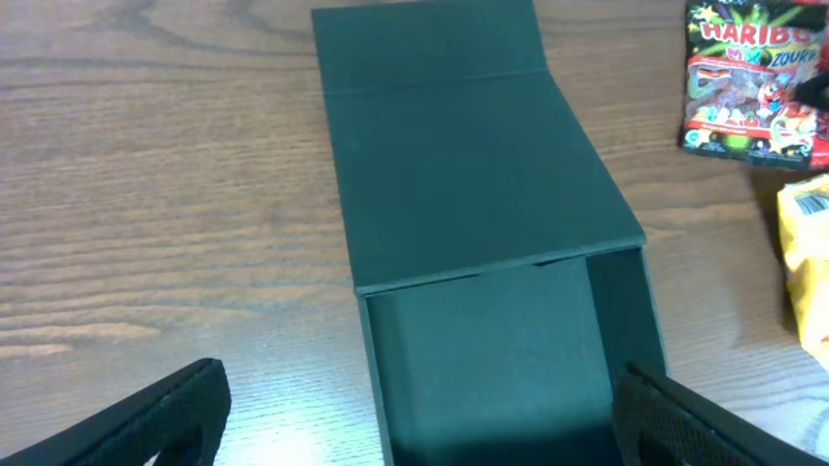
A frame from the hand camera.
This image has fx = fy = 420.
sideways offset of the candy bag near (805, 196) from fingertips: right 0.333 meters
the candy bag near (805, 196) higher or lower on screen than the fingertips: higher
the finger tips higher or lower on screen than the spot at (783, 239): lower
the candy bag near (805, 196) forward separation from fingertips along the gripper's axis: 0.265 meters
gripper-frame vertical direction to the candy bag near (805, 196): down
